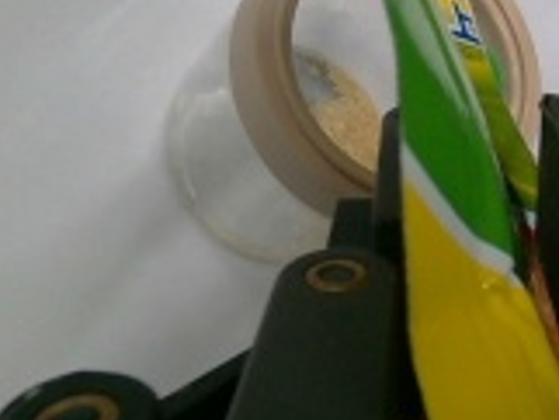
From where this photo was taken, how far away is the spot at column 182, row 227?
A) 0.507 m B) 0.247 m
B
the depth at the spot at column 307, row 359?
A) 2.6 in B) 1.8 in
A
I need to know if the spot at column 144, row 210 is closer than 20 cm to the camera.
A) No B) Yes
A
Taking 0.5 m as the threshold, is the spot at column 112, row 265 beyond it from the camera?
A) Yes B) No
B
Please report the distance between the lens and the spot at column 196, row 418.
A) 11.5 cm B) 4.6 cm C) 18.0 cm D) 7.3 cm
D
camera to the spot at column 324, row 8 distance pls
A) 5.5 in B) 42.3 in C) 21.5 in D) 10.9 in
D
